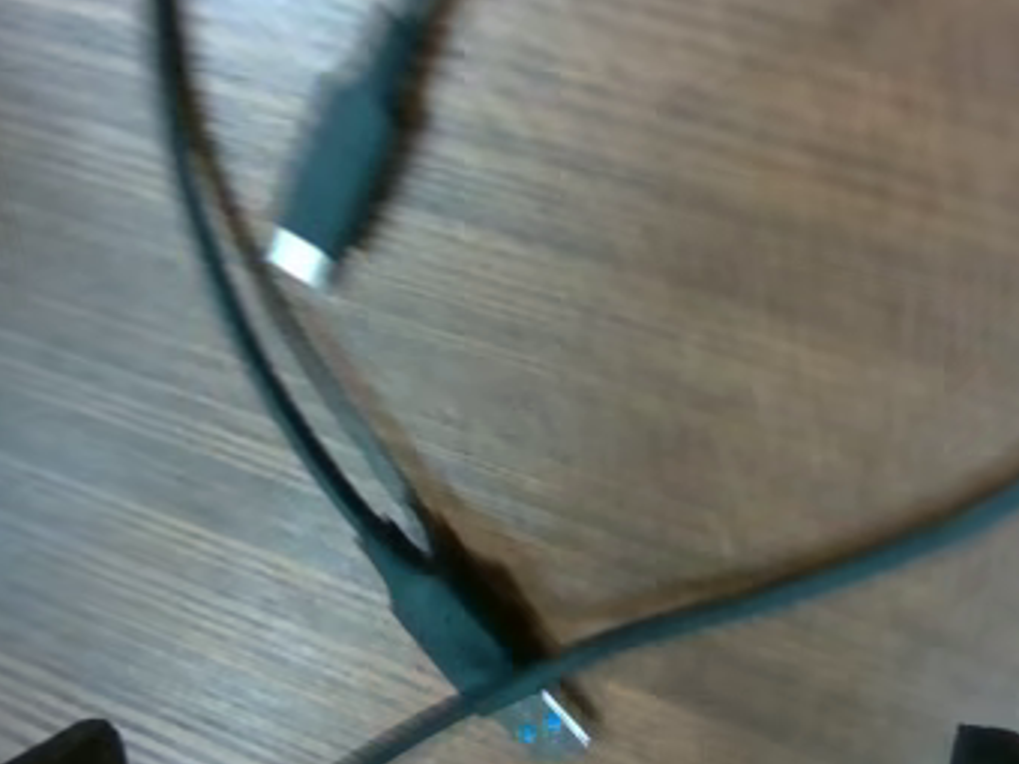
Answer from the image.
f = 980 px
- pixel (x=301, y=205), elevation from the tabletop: 0 mm
